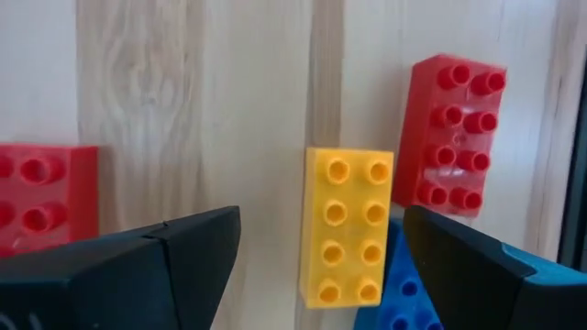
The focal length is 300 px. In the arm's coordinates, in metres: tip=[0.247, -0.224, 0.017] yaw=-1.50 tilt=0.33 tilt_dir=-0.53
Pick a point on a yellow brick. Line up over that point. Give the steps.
Yellow brick: pixel (347, 225)
Going straight down, the gripper lands at: (323, 219)
Gap right in the picture ≈ 0.009 m
Gap up in the picture ≈ -0.003 m
Picture right, in the arm's axes = (cos(yaw), sin(yaw)) = (cos(-1.50), sin(-1.50)) = (0.071, -0.997)
Picture up, in the arm's axes = (-sin(yaw), cos(yaw)) = (0.997, 0.071)
Move = gap right × picture right + gap up × picture up = 0.009 × (0.071, -0.997) + (-0.003) × (0.997, 0.071) = (-0.002, -0.009) m
Target = tip + move = (0.247, -0.224) + (-0.002, -0.009) = (0.245, -0.233) m
Length of the move = √((-0.002)² + (-0.009)²) = 0.009 m
Lined up already (within 0.02 m)? 0.009 < 0.02, so yes
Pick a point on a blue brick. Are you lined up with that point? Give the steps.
Blue brick: pixel (403, 292)
Going straight down, the gripper lands at: (323, 219)
Gap right in the picture ≈ 0.034 m
Gap up in the picture ≈ -0.033 m
Picture right, in the arm's axes = (cos(yaw), sin(yaw)) = (cos(-1.50), sin(-1.50)) = (0.071, -0.997)
Picture up, in the arm's axes = (-sin(yaw), cos(yaw)) = (0.997, 0.071)
Move = gap right × picture right + gap up × picture up = 0.034 × (0.071, -0.997) + (-0.033) × (0.997, 0.071) = (-0.030, -0.036) m
Target = tip + move = (0.247, -0.224) + (-0.030, -0.036) = (0.217, -0.260) m
Length of the move = √((-0.030)² + (-0.036)²) = 0.047 m
Lined up (within 0.02 m)? 0.047 ≥ 0.02, so no
